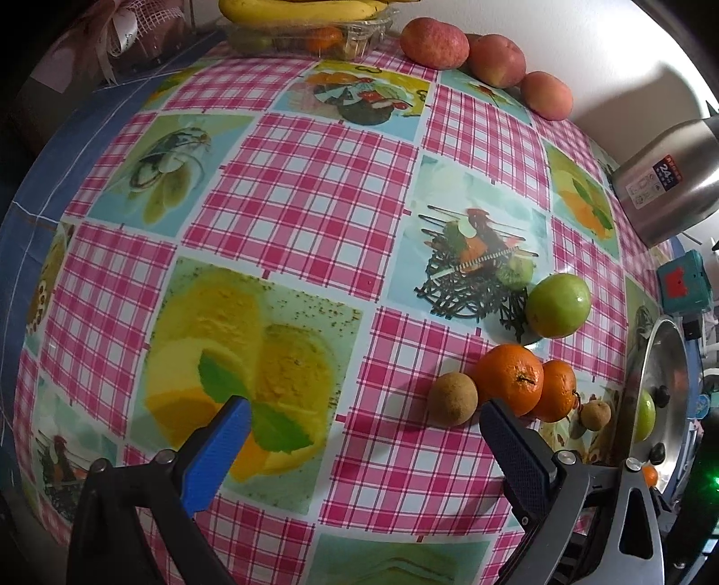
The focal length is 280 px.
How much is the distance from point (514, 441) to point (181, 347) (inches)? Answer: 6.3 in.
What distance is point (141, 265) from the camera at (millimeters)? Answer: 129 mm.
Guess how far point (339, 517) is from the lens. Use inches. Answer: 4.7 in.
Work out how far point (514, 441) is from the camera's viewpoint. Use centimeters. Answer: 7.8 cm.
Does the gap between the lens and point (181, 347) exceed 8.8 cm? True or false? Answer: True.
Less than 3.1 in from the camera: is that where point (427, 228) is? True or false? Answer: False.
